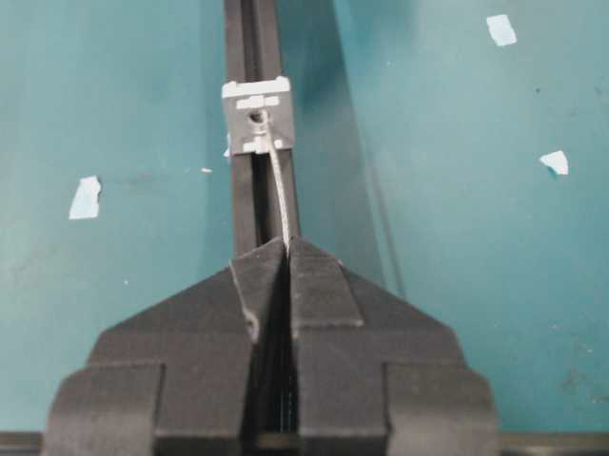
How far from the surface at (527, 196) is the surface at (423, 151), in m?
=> 0.042
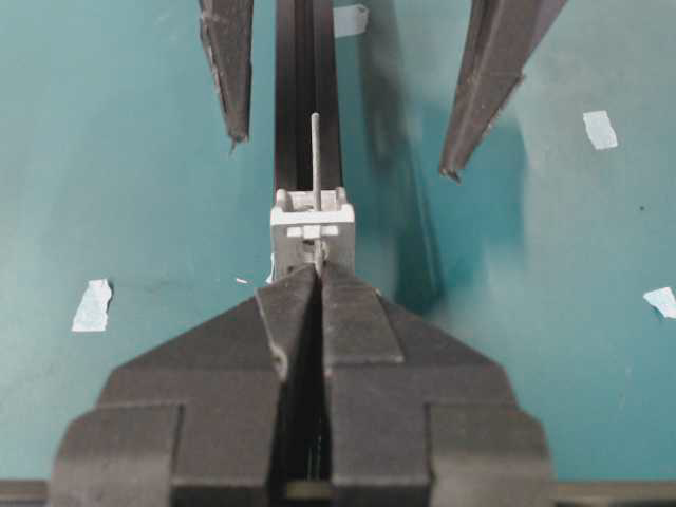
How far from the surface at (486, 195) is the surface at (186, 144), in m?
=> 0.109
